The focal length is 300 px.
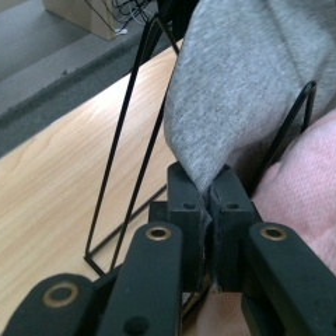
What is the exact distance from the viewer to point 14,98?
4.195 ft

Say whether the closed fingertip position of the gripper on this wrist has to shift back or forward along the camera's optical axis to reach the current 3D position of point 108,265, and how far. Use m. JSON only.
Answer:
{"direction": "forward", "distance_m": 0.147}

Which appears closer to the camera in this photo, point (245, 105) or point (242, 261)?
point (242, 261)

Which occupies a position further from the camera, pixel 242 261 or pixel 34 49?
pixel 34 49

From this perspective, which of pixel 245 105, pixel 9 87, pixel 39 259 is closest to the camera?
pixel 245 105

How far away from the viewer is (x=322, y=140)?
0.11 meters

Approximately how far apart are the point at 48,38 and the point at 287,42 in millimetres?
1715

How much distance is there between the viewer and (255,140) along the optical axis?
0.13 m

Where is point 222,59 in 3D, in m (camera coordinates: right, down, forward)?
(0.018, -0.035, 0.099)

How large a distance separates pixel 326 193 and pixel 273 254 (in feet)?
0.15

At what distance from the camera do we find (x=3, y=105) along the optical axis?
1.25m

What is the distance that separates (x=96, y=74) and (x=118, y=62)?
13.4cm

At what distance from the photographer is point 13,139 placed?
3.744 feet

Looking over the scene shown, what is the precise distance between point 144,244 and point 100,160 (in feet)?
0.89

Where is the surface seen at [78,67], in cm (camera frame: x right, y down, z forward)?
(-41.4, -46.6, 140.9)

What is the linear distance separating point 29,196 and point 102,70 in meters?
1.20

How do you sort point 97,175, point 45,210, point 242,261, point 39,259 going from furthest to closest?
point 97,175 → point 45,210 → point 39,259 → point 242,261

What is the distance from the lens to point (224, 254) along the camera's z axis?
8.1 centimetres

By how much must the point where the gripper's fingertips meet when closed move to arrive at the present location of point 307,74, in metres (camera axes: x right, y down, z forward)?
(0.047, -0.045, 0.009)

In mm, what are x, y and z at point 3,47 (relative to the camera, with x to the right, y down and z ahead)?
(-830, -611, 1519)

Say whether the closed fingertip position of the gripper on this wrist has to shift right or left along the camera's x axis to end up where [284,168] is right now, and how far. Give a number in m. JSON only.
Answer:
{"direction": "right", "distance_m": 0.032}

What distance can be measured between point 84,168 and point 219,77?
0.820 feet

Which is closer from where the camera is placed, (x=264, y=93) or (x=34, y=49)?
(x=264, y=93)

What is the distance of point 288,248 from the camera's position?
0.07 metres

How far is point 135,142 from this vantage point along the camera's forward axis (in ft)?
1.13

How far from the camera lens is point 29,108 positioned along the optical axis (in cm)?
124.2

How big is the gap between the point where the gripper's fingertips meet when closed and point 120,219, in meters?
0.19
